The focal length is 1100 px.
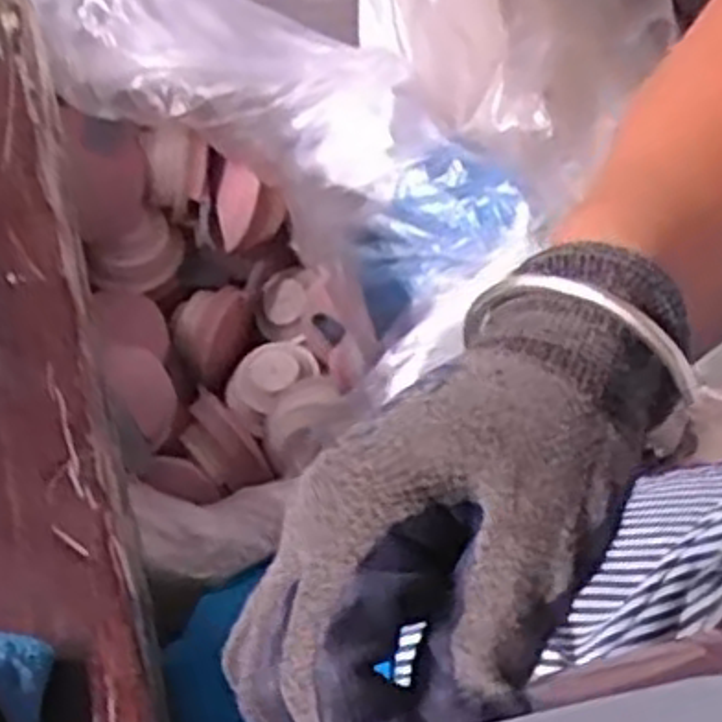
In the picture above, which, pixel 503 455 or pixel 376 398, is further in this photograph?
pixel 376 398

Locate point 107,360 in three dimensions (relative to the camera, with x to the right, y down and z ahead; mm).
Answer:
(-173, 1, 756)

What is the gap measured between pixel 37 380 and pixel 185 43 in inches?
12.68

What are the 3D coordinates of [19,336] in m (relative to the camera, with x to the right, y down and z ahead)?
(-0.141, -0.009, 0.459)

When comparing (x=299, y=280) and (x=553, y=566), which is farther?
(x=299, y=280)

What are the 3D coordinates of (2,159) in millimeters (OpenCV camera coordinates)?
(-163, -89, 518)

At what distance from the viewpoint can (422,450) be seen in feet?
0.802

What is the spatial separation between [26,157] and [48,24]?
21.9cm

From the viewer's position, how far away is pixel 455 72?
26.11 inches

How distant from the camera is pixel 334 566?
0.232m

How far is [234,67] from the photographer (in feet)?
2.298

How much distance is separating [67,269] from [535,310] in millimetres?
268

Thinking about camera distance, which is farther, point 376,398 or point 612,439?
point 376,398

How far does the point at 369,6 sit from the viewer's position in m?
0.830

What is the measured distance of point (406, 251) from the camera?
670 millimetres

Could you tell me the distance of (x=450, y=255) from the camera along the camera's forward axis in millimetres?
640

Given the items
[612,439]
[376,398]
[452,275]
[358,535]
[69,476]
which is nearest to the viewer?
[358,535]

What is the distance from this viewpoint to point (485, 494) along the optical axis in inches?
9.62

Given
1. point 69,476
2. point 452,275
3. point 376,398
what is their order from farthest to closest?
1. point 452,275
2. point 376,398
3. point 69,476

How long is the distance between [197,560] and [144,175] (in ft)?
1.278

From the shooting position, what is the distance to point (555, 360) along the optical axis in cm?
26.2

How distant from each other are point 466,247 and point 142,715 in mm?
352

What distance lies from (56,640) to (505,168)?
38.0 cm
